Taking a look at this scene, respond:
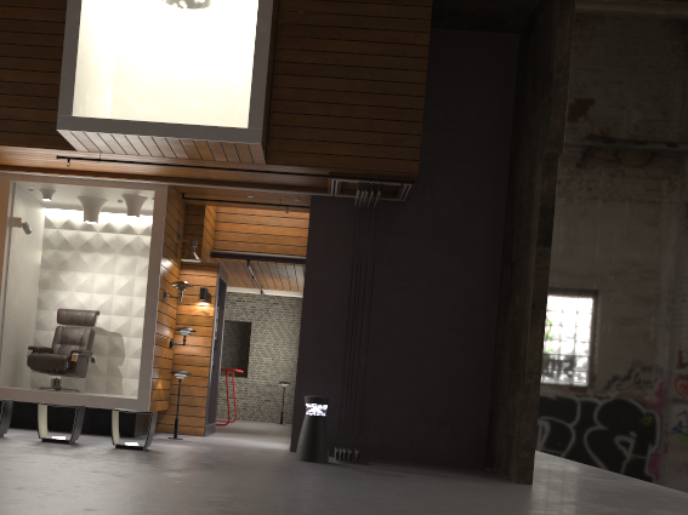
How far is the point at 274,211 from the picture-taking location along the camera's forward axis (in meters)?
15.8

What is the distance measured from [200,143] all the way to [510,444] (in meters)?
4.35

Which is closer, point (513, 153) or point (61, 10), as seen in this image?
point (61, 10)

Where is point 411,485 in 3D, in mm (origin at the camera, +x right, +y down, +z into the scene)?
(590, 1958, 9181)

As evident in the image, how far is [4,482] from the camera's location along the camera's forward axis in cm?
655

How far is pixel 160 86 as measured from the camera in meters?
12.3

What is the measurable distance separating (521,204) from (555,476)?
3.06 metres

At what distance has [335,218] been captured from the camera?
12.8m

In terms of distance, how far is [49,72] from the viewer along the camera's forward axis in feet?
37.7

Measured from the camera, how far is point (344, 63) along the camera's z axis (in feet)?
37.9

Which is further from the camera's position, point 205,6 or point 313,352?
point 313,352

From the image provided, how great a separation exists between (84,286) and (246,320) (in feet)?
26.5

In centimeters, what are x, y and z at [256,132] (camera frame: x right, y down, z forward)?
(-84, -119, 1048)

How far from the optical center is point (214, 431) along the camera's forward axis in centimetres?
1524

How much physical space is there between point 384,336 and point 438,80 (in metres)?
3.06

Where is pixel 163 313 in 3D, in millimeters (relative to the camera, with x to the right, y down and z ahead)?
(-2206, 673, 13024)

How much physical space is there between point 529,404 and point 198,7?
5362mm

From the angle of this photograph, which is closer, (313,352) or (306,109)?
(306,109)

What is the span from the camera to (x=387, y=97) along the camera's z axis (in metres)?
11.5

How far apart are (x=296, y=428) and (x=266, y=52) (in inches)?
173

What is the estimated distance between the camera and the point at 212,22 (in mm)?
12369
